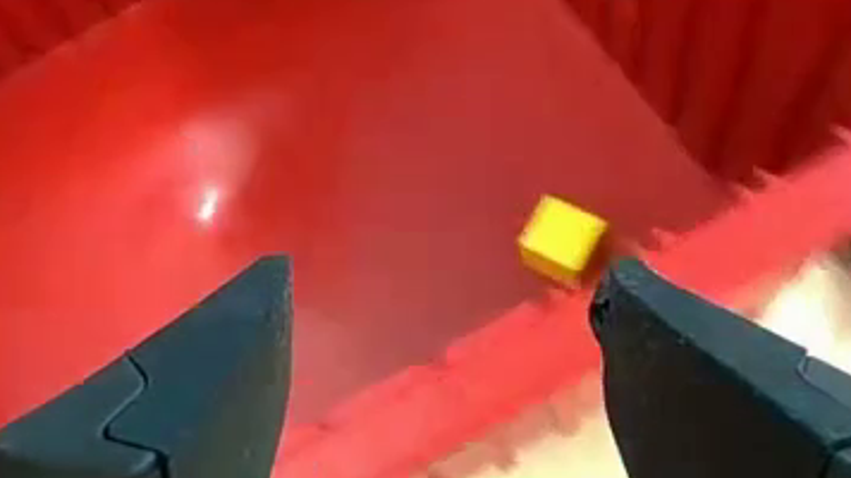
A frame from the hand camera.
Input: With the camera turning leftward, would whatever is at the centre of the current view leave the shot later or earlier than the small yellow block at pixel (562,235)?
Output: Later
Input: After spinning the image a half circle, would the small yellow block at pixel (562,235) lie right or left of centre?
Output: Left
